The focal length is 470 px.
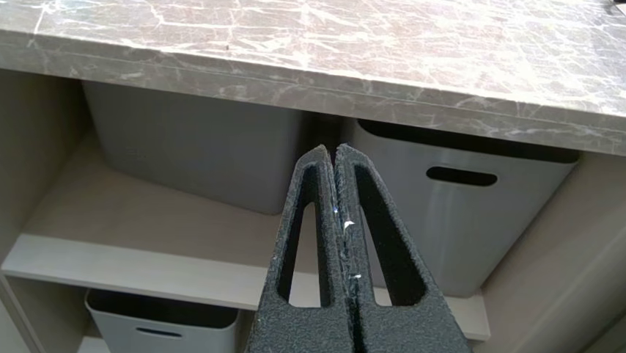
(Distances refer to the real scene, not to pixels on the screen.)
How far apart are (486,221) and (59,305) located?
0.755m

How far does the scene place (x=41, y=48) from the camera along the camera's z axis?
1.150 ft

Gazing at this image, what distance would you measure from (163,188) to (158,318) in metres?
0.222

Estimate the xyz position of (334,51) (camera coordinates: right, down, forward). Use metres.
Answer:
(0.016, -0.099, 0.375)

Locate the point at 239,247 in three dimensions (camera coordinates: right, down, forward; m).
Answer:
(-0.118, 0.112, 0.743)

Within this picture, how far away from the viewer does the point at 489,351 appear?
0.714m

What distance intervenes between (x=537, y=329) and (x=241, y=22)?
515mm

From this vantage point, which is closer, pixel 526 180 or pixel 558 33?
pixel 558 33

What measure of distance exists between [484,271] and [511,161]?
0.742 ft

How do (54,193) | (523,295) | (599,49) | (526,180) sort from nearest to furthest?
1. (599,49)
2. (526,180)
3. (523,295)
4. (54,193)

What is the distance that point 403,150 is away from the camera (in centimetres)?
51.3

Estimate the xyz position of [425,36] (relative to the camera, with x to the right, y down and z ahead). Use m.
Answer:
(0.097, -0.122, 0.416)

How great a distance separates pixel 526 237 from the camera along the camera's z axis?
2.057 ft

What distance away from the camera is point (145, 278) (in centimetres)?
68.1

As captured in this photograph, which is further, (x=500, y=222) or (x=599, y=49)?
(x=500, y=222)

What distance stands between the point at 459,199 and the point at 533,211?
0.314 ft

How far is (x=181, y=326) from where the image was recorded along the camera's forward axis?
753 mm

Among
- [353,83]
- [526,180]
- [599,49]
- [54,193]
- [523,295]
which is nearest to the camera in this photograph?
[353,83]

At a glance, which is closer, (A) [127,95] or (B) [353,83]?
(B) [353,83]

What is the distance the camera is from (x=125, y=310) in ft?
2.605

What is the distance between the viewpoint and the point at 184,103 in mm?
655

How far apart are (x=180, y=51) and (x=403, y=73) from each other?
0.169 m

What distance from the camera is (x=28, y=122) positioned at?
0.676 meters
